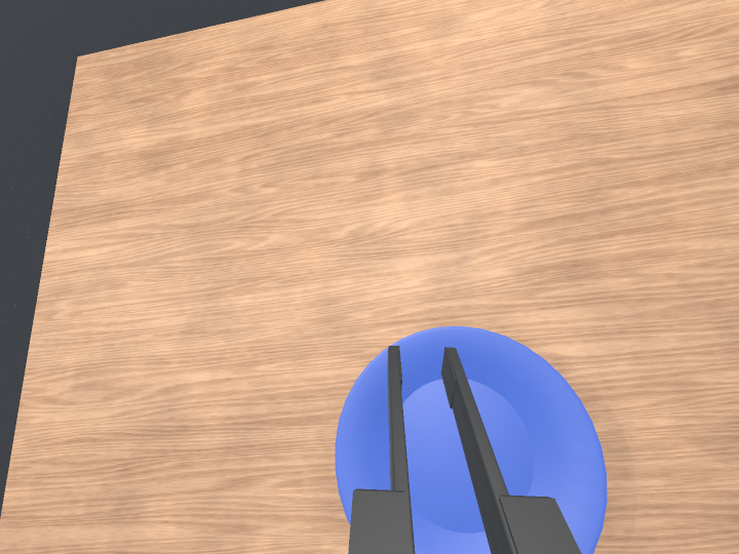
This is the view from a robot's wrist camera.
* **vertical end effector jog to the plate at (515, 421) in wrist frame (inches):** down: 4.4
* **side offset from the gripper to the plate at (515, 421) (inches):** right: 3.6
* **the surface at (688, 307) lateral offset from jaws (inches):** right: 9.4
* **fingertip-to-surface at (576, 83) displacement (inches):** right: 7.1, up: 5.8, forward: 10.1
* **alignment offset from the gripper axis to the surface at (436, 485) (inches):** right: 1.1, down: 6.2
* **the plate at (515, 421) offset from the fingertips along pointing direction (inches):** 2.4
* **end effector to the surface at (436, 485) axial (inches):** 1.4
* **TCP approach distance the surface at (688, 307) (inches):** 4.4
